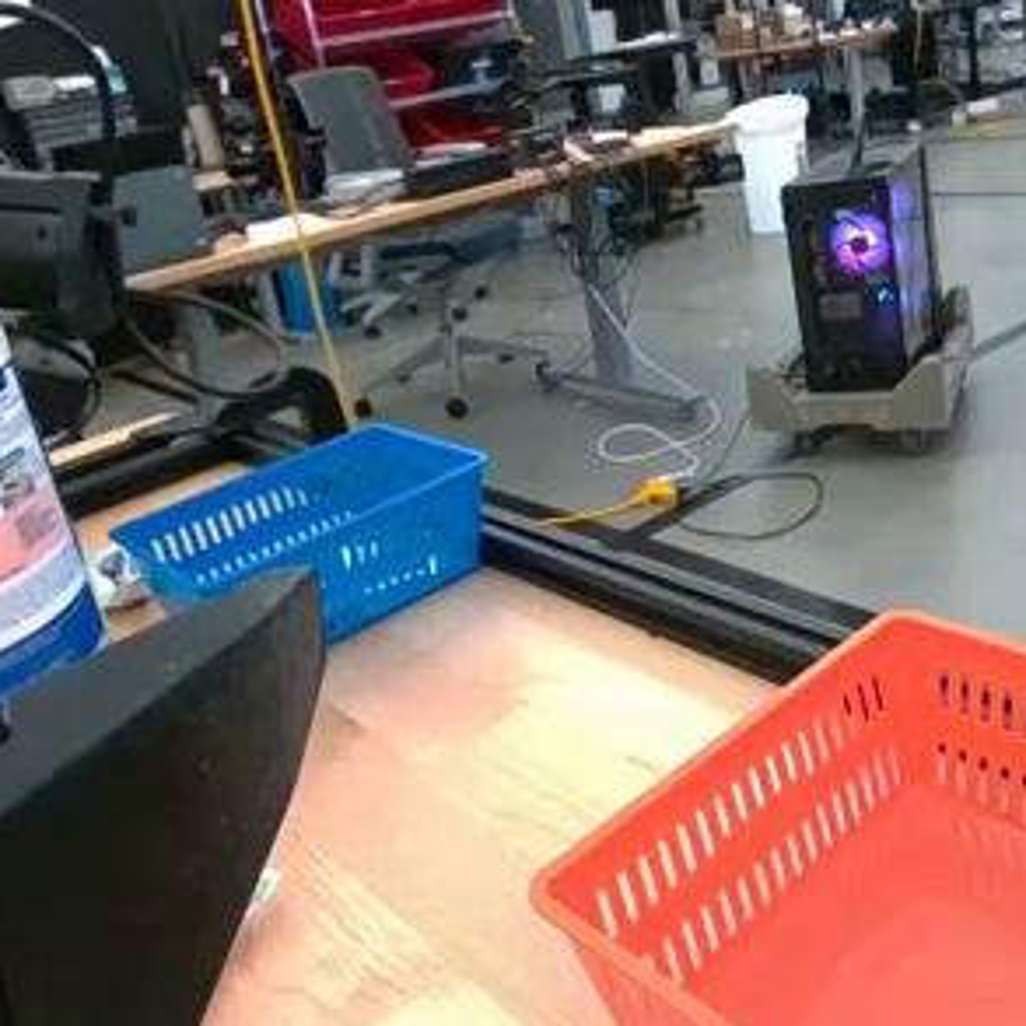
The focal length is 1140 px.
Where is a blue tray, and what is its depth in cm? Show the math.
Location: (358, 530)
Opposite edges: (166, 609), (483, 477)
Apparent size = √((483 - 166)² + (609 - 477)²) = 343 px
Physical size ≈ 15.9 cm
Depth = focal length · physical size / apparent size = 1140 · 15.9 / 343 = 52.8 cm
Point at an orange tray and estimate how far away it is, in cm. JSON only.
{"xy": [919, 863], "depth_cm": 33.0}
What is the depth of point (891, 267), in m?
2.43
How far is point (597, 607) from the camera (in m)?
0.51
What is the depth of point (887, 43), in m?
4.62
